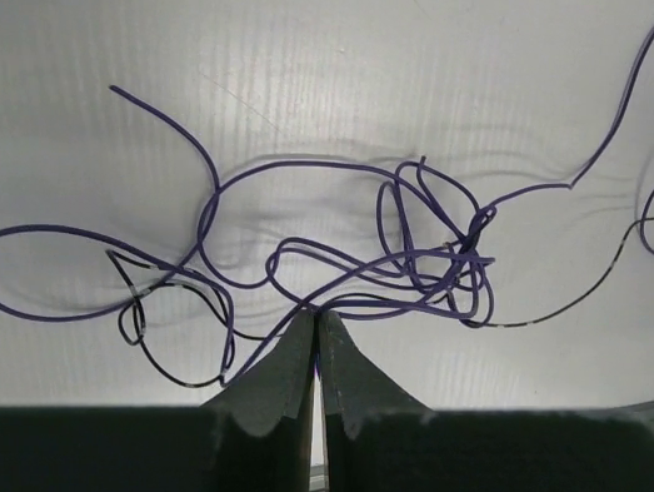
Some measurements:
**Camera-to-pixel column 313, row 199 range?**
199 millimeters

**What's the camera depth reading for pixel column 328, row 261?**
210 millimeters

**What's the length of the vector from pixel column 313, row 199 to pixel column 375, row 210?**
29 millimeters

